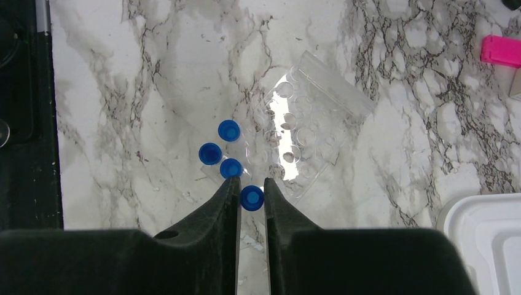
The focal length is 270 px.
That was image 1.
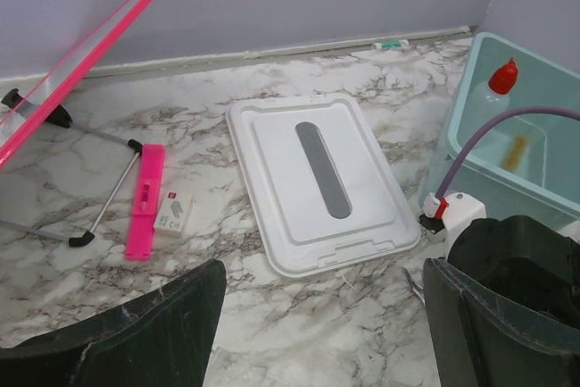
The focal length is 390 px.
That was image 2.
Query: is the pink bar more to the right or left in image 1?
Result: right
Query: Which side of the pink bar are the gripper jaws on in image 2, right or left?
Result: right
